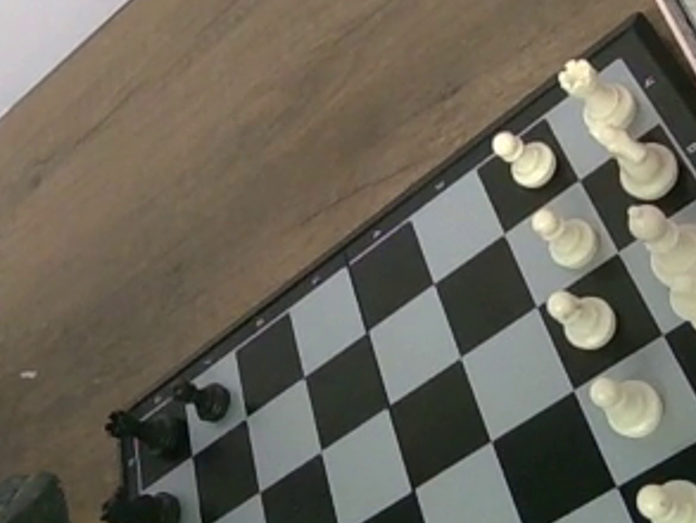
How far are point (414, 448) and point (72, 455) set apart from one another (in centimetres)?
22.5

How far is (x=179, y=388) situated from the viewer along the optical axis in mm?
369

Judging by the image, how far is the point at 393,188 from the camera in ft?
1.259

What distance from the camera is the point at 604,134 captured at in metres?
0.264

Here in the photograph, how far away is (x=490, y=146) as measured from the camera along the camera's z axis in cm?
33.6

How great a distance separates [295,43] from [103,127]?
0.164 meters

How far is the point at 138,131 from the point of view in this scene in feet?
1.778

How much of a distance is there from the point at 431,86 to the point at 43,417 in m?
0.269

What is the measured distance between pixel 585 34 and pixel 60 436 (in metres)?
0.322

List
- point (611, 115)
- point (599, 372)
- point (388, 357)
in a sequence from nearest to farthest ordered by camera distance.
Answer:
1. point (599, 372)
2. point (611, 115)
3. point (388, 357)

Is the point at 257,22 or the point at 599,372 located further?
the point at 257,22

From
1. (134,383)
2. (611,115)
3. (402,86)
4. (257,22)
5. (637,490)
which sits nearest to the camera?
(637,490)

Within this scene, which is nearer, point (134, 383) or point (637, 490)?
point (637, 490)

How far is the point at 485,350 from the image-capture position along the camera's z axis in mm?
303

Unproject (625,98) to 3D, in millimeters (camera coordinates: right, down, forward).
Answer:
(90, -53, 294)

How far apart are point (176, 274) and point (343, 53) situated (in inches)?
5.34

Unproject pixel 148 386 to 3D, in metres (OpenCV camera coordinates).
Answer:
(-0.093, 0.058, 0.447)

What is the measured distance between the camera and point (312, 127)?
43.4 cm

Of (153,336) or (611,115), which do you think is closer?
(611,115)

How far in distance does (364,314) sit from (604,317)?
0.102 metres

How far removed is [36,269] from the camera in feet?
1.846

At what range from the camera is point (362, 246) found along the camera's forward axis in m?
0.361

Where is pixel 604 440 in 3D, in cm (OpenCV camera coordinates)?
(7.3, 5.1, 26.5)
